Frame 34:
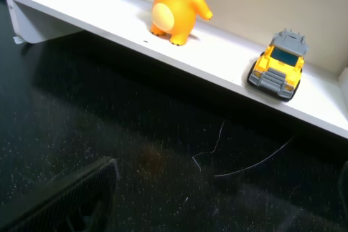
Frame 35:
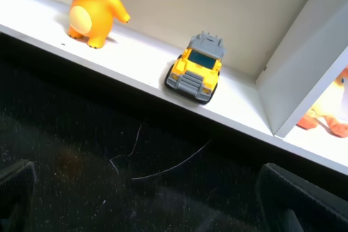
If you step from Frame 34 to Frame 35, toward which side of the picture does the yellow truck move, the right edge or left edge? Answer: Left edge
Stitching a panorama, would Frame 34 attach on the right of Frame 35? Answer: No
